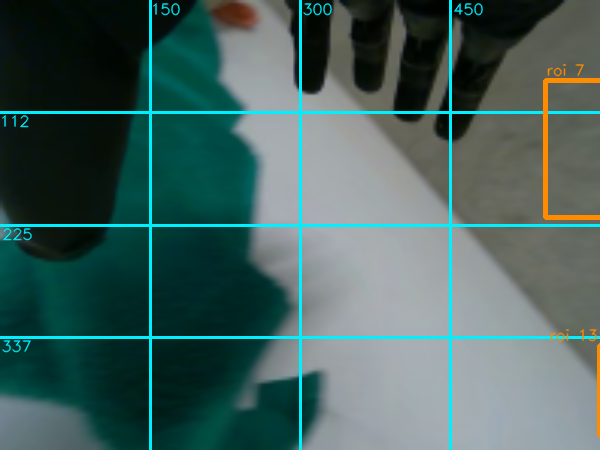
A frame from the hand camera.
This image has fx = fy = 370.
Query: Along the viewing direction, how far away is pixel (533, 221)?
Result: 586 mm
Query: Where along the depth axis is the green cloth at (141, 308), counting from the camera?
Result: 156 mm
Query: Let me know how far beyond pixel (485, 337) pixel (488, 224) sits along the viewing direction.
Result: 201 mm
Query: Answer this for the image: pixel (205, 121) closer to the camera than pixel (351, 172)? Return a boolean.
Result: True
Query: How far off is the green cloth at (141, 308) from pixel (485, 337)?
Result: 407 mm
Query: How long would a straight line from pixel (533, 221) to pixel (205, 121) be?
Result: 553 mm
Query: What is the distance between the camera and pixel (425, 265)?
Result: 456 mm
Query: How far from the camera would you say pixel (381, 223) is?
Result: 462 mm
